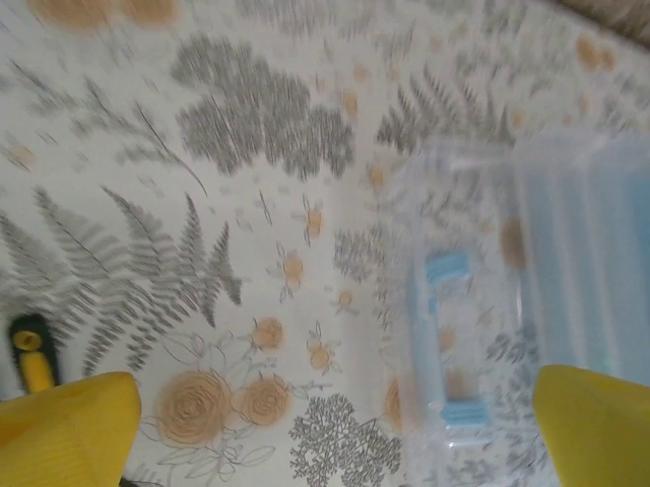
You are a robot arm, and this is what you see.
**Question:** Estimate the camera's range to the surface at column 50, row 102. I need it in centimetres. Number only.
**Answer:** 21

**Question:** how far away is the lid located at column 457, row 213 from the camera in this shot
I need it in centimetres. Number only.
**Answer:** 32

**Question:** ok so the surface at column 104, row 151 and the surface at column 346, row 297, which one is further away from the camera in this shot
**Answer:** surface at column 346, row 297

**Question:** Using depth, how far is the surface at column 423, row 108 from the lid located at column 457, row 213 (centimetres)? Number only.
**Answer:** 9

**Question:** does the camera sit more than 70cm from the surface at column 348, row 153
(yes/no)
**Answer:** No.

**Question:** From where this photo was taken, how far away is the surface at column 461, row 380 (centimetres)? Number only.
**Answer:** 30

